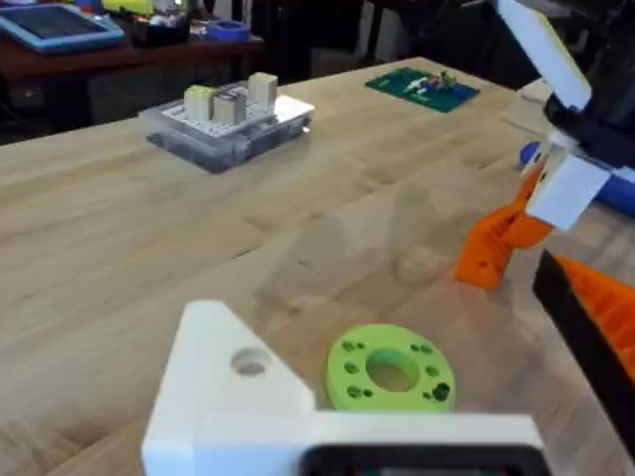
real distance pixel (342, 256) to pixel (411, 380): 152 millimetres
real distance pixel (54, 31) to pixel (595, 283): 1165 millimetres
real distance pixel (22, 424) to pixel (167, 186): 287 millimetres
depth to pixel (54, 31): 1015 millimetres
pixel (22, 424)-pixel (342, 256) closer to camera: Pixel (22, 424)
